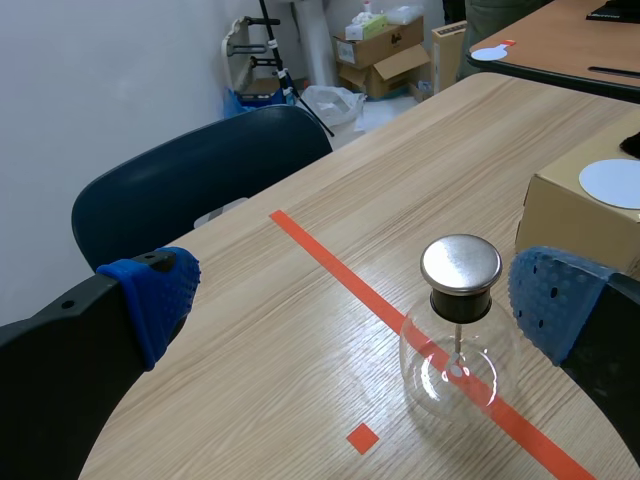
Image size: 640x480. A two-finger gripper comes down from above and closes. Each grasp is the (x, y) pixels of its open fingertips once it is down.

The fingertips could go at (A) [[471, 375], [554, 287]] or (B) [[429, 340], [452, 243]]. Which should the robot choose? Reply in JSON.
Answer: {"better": "B", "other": "misses"}

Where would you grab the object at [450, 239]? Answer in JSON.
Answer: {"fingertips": [[405, 284], [513, 296]]}

